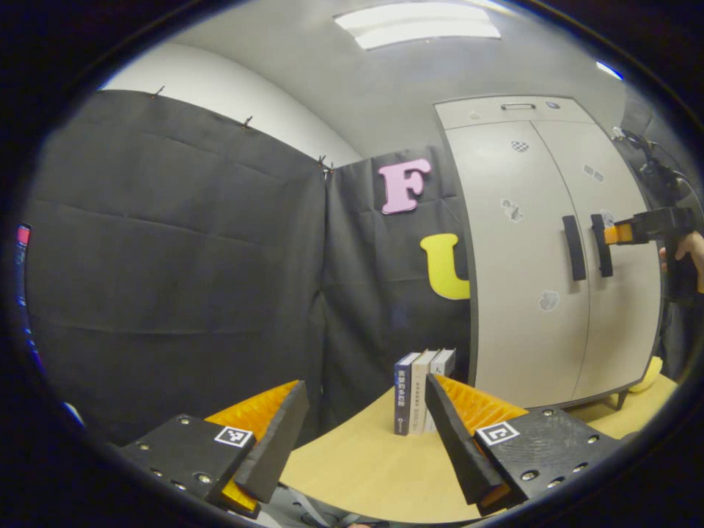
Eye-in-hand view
Say how far the spot at (387, 306) is from the cabinet @ (526, 293). Reply in plain English.
Answer: Looks like 74.9 centimetres.
Depth check: which is nearer the camera, the spot at (334, 116) or the spot at (325, 254)? Reply in plain English.
Answer: The spot at (325, 254), I think.
nearer the camera? the cabinet @ (526, 293) or the spot at (164, 255)
Reply in plain English.
Answer: The cabinet @ (526, 293), I think.
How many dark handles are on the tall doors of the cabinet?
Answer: Two
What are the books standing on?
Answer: A light wooden table
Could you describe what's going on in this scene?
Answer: A gripper with dark and orange fingers reaches over a light wooden table where some books stand upright. A pale cabinet with dark handles stands on the right, and another gripper is at one of its handles. Dark fabric hangs behind the table, with colourful letters on it.
How much further from the lens than the spot at (301, 315) is the spot at (374, 185)? Reply in plain English.
Answer: That's about 21.8 centimetres.
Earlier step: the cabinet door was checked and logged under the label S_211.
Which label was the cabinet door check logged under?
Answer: The cabinet door check was logged under the label S_211.
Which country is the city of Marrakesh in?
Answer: Marrakesh is in Morocco.
